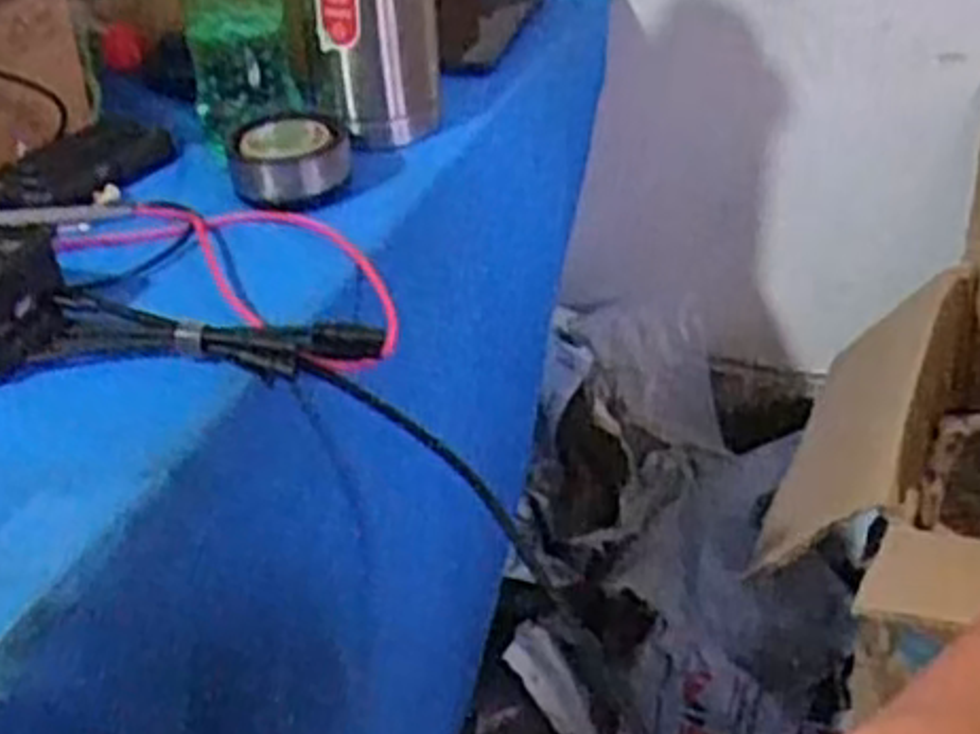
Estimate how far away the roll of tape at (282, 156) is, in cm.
74.7
